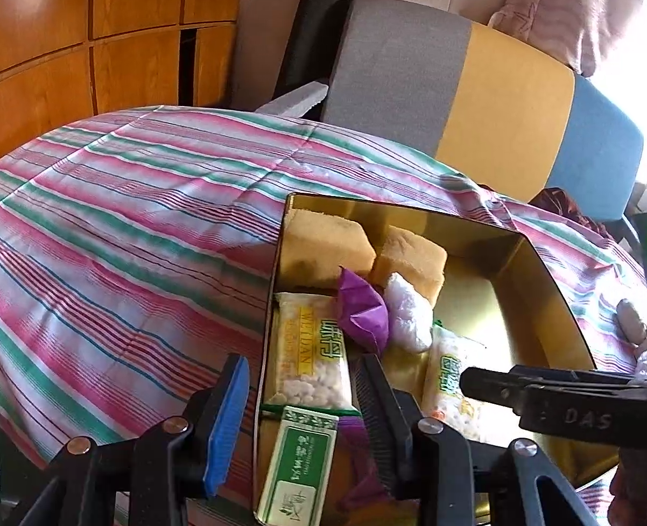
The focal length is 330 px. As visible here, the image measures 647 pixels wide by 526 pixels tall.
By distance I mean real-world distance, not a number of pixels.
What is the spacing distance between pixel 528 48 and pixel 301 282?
3.450 ft

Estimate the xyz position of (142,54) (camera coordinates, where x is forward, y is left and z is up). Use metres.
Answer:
(0.703, 0.503, 0.606)

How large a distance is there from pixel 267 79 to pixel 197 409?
1.384 meters

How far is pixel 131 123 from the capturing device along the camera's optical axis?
0.504m

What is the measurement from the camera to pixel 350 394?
0.200m

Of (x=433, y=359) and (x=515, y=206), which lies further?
(x=515, y=206)

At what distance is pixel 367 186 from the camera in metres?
0.439

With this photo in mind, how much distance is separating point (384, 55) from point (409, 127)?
241 millimetres

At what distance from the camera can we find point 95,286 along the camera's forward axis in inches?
9.47

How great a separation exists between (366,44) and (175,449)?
107.2 cm

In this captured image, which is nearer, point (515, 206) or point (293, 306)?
point (293, 306)

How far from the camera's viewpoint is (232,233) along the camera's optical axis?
0.322 m

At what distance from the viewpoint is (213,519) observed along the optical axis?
0.139m

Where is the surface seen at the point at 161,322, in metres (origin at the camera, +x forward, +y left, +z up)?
(0.230, 0.124, -0.045)

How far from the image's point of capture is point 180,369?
20.8 centimetres

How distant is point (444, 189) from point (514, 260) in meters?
0.182

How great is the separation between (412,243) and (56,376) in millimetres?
322

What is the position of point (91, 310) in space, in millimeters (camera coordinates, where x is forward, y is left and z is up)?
(221, 189, -38)

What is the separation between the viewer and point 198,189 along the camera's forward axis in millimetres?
373

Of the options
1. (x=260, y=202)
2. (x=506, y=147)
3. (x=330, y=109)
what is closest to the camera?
(x=260, y=202)

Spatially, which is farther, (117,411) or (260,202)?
(260,202)

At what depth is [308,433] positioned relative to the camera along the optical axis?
162 millimetres

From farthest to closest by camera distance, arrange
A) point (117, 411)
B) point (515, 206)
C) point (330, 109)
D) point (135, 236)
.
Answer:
point (330, 109)
point (515, 206)
point (135, 236)
point (117, 411)
